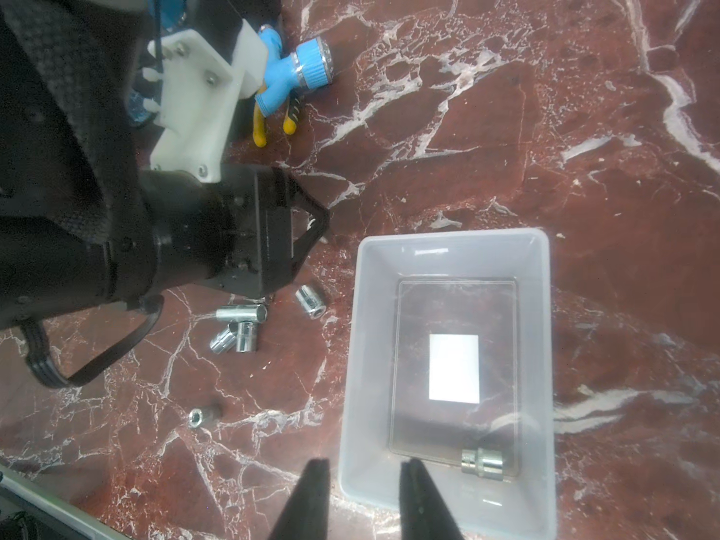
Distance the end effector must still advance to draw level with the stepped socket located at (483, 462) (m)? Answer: 0.081 meters
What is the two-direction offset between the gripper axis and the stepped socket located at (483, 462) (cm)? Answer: right 7.8 centimeters, down 10.1 centimeters
